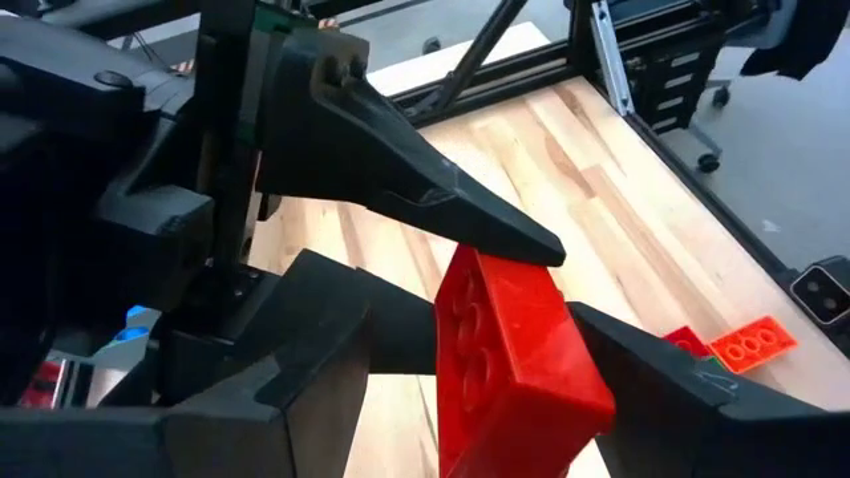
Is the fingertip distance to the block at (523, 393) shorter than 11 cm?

yes

